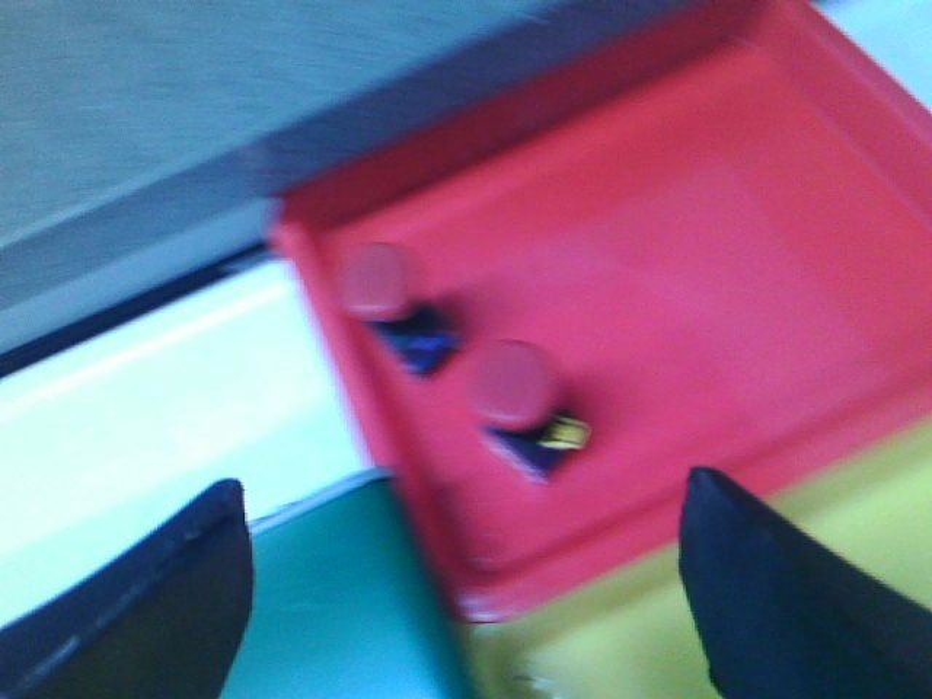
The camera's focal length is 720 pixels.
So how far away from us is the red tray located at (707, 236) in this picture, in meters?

Roughly 0.380 m.

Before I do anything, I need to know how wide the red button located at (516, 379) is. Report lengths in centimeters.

That'd be about 3.4 cm.

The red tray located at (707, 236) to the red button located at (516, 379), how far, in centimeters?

roughly 16.3 cm

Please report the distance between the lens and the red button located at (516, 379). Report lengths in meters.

The depth is 0.281 m.

